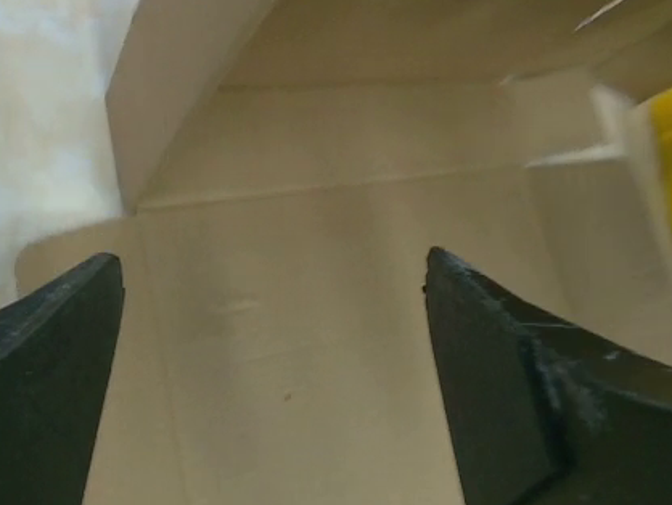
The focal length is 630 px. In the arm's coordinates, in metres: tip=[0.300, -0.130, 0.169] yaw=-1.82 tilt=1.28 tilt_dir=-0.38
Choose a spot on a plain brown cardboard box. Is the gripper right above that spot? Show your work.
Plain brown cardboard box: pixel (275, 378)
Going straight down, the gripper lands at: (140, 345)
Gap right in the image ≈ 0.065 m
Gap up in the image ≈ -0.012 m
Image right, in the arm's axes = (cos(yaw), sin(yaw)) = (cos(-1.82), sin(-1.82)) = (-0.247, -0.969)
Image up, in the arm's axes = (-sin(yaw), cos(yaw)) = (0.969, -0.247)
Move = gap right × image right + gap up × image up = 0.065 × (-0.247, -0.969) + (-0.012) × (0.969, -0.247) = (-0.028, -0.060) m
Target = tip + move = (0.300, -0.130) + (-0.028, -0.060) = (0.272, -0.190) m
Distance to move = √((-0.028)² + (-0.060)²) = 0.066 m
Lined up (within 0.02 m)? 0.066 ≥ 0.02, so no
